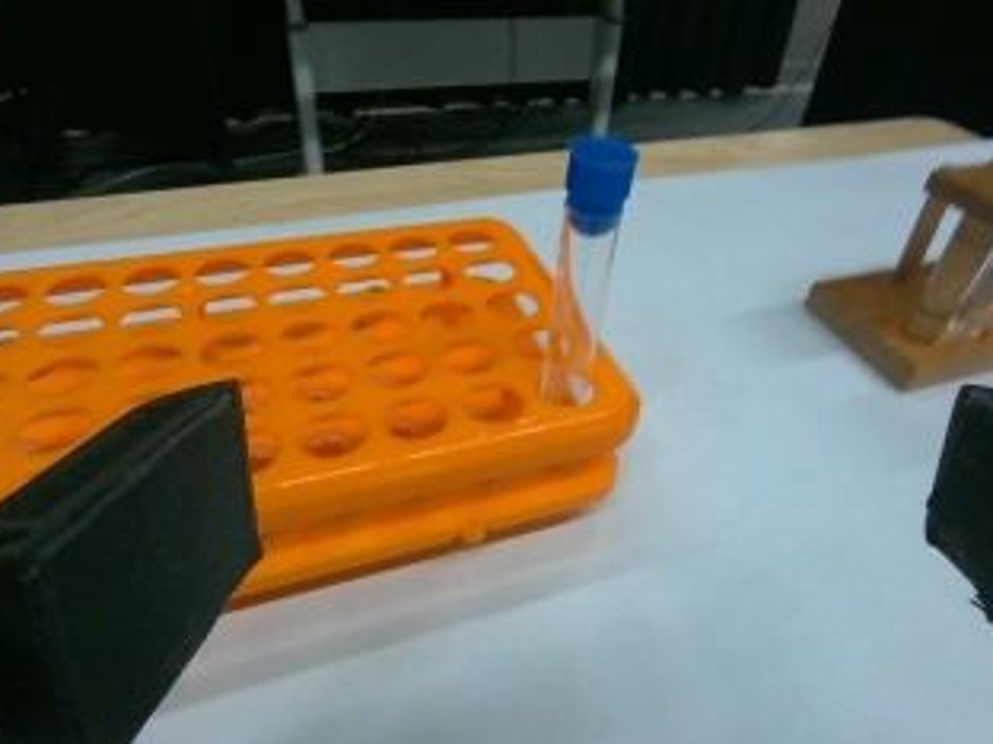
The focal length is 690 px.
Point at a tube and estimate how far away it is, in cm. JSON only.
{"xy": [587, 271], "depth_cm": 17.7}
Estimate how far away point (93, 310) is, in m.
0.22
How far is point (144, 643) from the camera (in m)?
0.07
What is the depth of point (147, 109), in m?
1.56
